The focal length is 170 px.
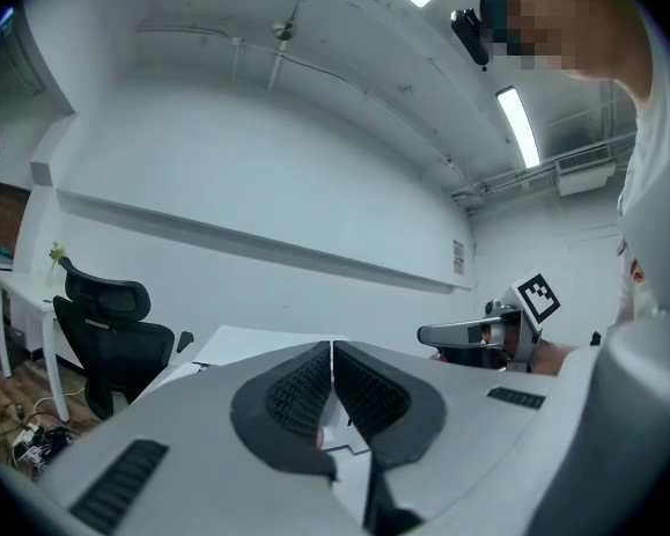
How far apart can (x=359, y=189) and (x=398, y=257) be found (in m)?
0.84

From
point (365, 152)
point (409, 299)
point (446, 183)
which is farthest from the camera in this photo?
point (446, 183)

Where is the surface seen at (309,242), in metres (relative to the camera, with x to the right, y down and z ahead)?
(-0.204, -0.204, 1.376)

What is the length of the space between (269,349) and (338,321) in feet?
4.18

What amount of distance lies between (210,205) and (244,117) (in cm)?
90.7

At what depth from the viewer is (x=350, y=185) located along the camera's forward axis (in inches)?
63.29

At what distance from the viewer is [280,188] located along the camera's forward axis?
4.217 feet

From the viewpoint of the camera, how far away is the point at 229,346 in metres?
0.35

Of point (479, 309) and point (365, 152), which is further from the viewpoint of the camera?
point (479, 309)

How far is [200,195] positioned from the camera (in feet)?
3.26

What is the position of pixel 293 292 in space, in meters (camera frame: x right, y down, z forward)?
(-0.347, 0.205, 1.430)

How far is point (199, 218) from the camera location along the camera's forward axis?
3.259 ft

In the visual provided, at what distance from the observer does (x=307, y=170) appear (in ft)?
4.60

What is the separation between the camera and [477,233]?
9.448ft

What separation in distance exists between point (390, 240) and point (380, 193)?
52.6 centimetres

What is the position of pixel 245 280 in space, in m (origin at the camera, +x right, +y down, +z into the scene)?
(-0.683, 0.103, 1.253)

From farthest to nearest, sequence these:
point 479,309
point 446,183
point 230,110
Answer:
point 479,309 > point 446,183 > point 230,110

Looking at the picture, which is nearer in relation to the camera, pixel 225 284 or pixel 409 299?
pixel 225 284

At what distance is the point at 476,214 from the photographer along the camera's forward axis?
2901 mm

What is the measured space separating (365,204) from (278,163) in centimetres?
90.6

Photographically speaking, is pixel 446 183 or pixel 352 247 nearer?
pixel 352 247

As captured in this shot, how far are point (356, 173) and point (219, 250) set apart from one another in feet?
4.89

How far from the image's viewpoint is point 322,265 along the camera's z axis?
5.156 feet
